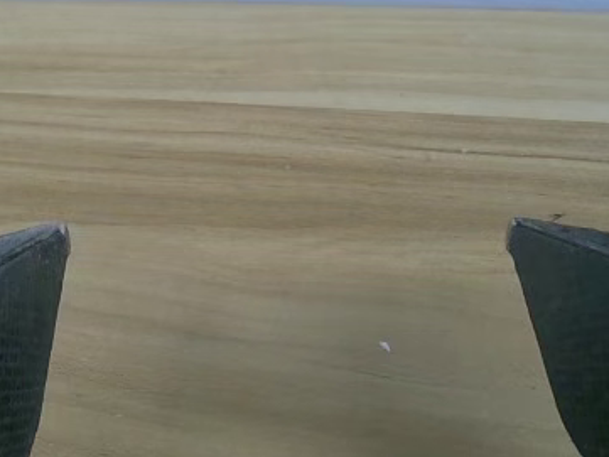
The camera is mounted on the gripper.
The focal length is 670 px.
the point at <78, 80> camera depth ... 26.1 cm
the point at <275, 429> camera depth ... 15.6 cm
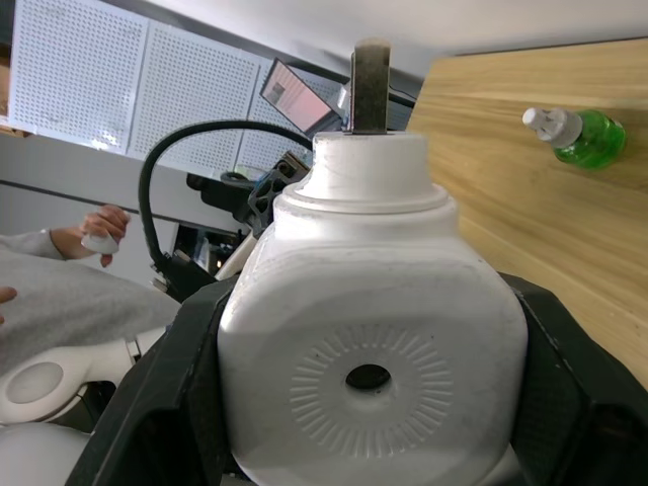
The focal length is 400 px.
the point at <293, 274> camera depth ... 6.5 cm
the point at <73, 258> camera depth ... 80.7 cm
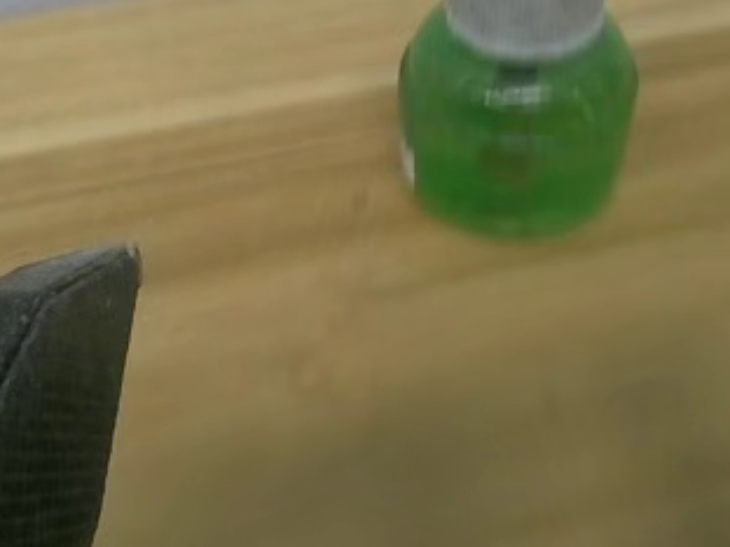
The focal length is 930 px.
the point at <515, 176> camera depth ... 16.2 cm
the point at <441, 274> camera depth ... 16.9 cm
